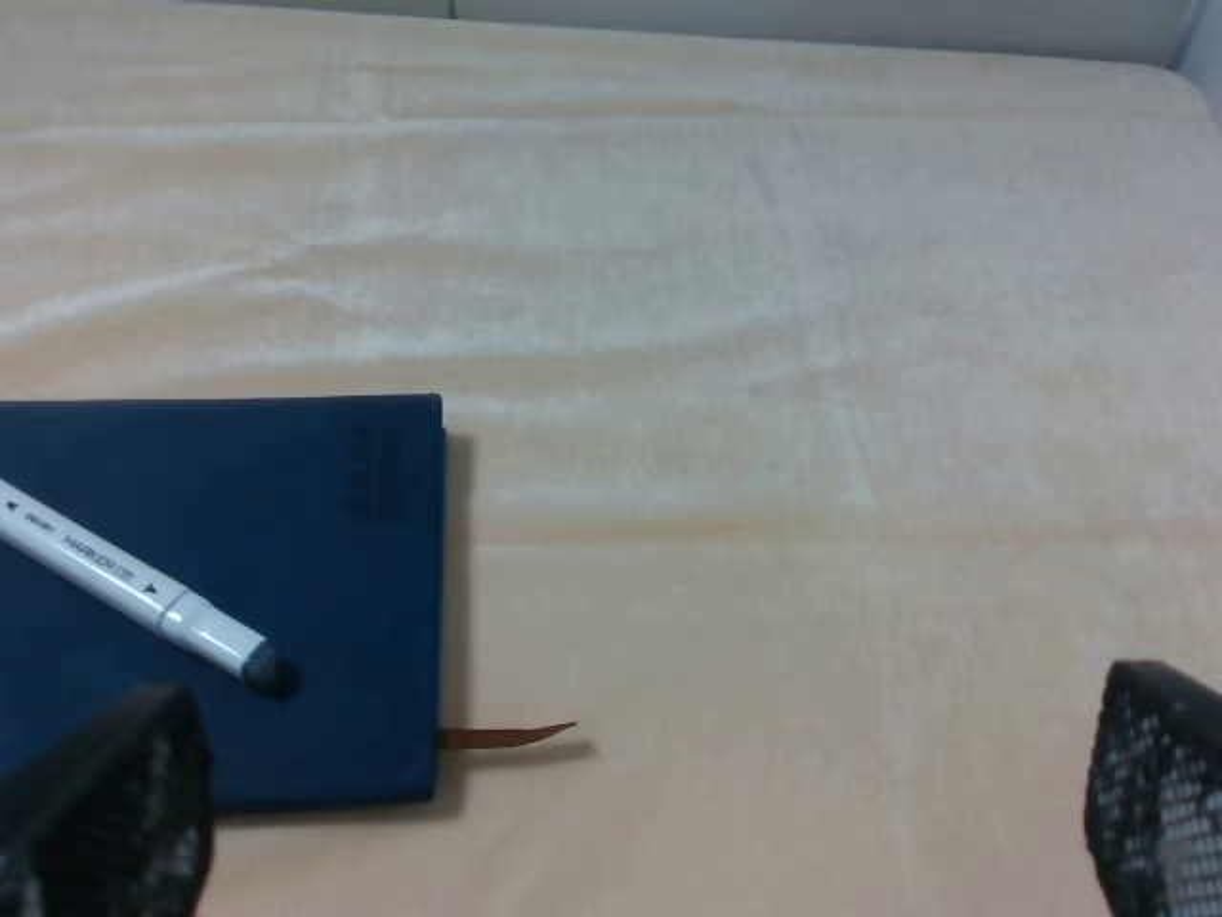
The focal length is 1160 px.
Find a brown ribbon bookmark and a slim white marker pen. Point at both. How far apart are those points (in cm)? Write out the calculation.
Brown ribbon bookmark: at (451, 740), depth ≈ 36.8 cm
Slim white marker pen: at (155, 600), depth ≈ 36.4 cm
Gap in the image plane ≈ 10.2 cm
Depth gap = 36.8 − 36.4 = 0.4 cm
Total distance = √(gap in the image plane² + depth gap²) = √(10.2² + 0.4²) = 10.2 cm
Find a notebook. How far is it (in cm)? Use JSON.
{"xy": [294, 511], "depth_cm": 40.8}
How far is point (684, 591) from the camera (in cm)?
41.6
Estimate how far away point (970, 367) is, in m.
0.49
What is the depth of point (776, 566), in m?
0.42
